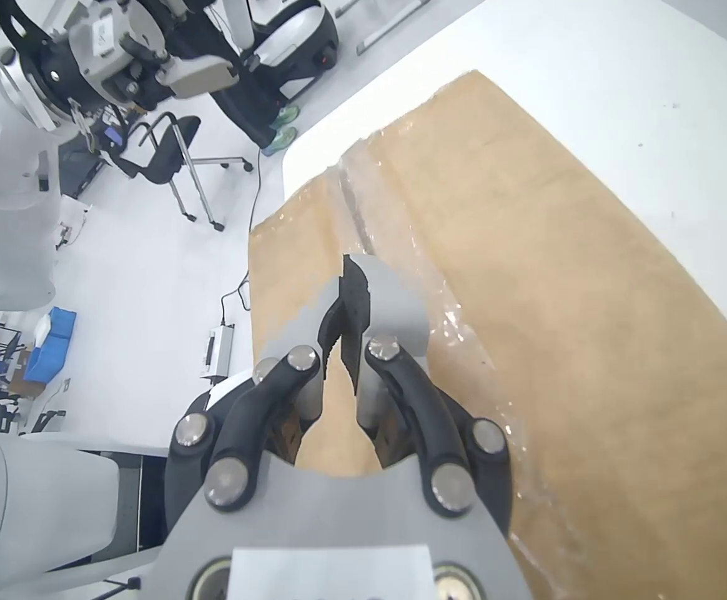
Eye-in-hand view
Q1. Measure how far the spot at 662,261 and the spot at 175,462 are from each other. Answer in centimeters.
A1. 17.6 centimeters

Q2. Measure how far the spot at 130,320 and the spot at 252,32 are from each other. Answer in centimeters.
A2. 210.7 centimeters

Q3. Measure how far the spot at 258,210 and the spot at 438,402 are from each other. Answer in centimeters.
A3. 181.0 centimeters

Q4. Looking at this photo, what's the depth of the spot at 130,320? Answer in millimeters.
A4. 2034 millimeters

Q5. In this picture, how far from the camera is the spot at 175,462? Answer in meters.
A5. 0.064 meters

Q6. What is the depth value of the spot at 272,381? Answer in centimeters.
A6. 7.9 centimeters

